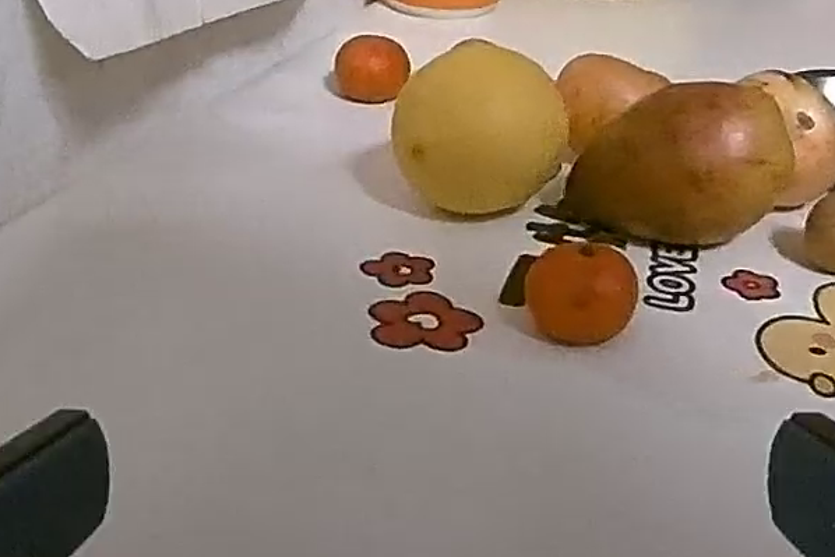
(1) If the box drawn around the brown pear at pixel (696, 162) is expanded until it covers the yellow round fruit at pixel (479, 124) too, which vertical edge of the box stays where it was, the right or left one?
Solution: Right.
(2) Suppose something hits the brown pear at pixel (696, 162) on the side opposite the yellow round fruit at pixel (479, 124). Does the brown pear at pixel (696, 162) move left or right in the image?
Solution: Left.
